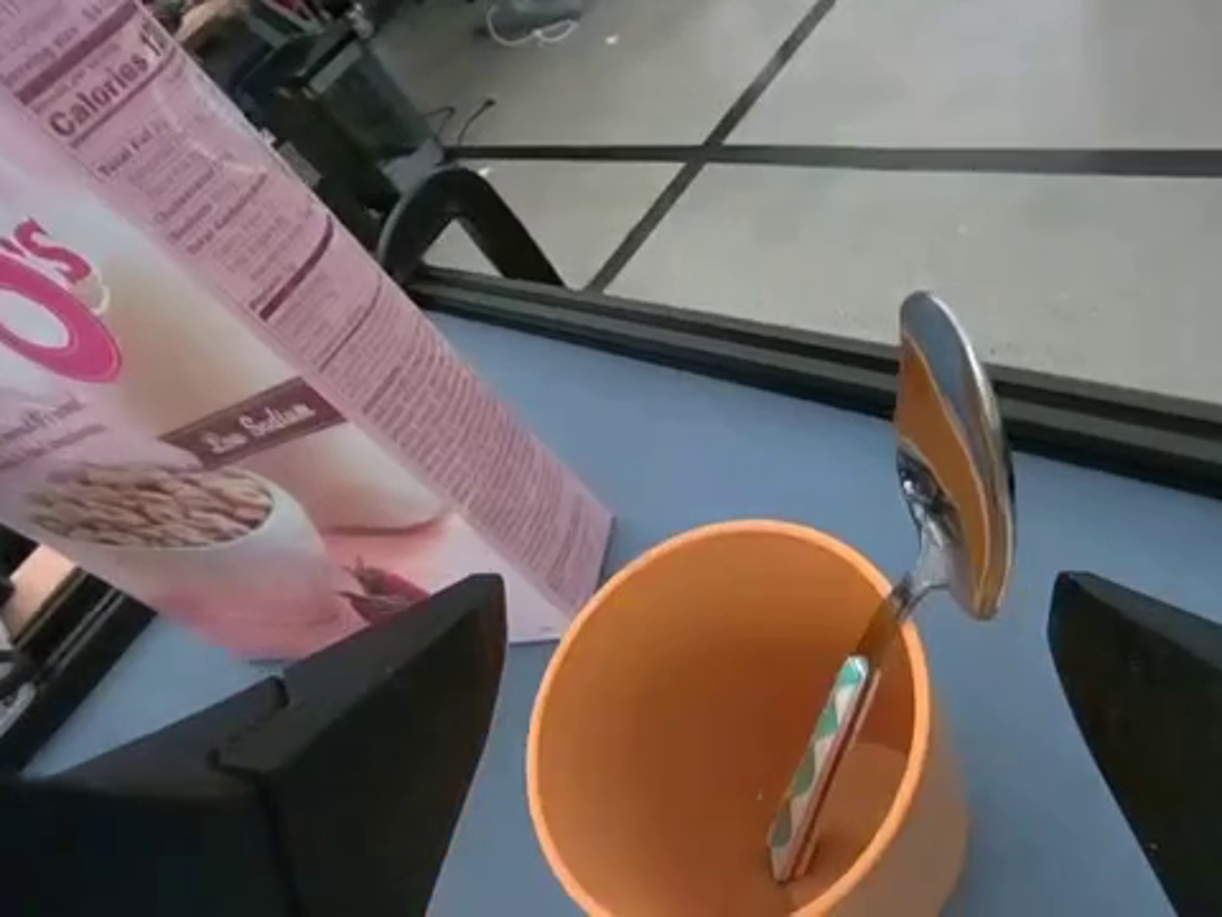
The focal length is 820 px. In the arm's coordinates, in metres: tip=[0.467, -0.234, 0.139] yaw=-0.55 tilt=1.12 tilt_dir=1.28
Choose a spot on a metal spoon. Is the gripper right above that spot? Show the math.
Metal spoon: pixel (948, 459)
Where the gripper would land: (986, 845)
Gap right in the picture ≈ 0.025 m (measured parallel to the ground, though from here the point appears left of the landing spot)
Gap up in the picture ≈ 0.014 m
Picture right, in the arm's axes = (cos(yaw), sin(yaw)) = (cos(-0.55), sin(-0.55)) = (0.853, -0.523)
Picture up, in the arm's axes = (-sin(yaw), cos(yaw)) = (0.523, 0.853)
Move = gap right × picture right + gap up × picture up = 0.025 × (0.853, -0.523) + 0.014 × (0.523, 0.853) = (0.029, -0.001) m
New position = tip + move = (0.467, -0.234) + (0.029, -0.001) = (0.496, -0.235) m
Distance to move = √(0.029² + (-0.001)²) = 0.029 m
Lined up (within 0.02 m)? 0.029 ≥ 0.02, so no
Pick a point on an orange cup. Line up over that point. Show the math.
Orange cup: pixel (731, 727)
Where the gripper would land: (986, 845)
Gap right in the picture ≈ -0.045 m
Gap up in the picture ≈ 0.019 m
Picture right, in the arm's axes = (cos(yaw), sin(yaw)) = (cos(-0.55), sin(-0.55)) = (0.853, -0.523)
Picture up, in the arm's axes = (-sin(yaw), cos(yaw)) = (0.523, 0.853)
Move = gap right × picture right + gap up × picture up = -0.045 × (0.853, -0.523) + 0.019 × (0.523, 0.853) = (-0.028, 0.040) m
New position = tip + move = (0.467, -0.234) + (-0.028, 0.040) = (0.439, -0.194) m
Distance to move = √((-0.028)² + 0.040²) = 0.049 m
Lined up to begin with (within 0.02 m)? 0.049 ≥ 0.02, so no
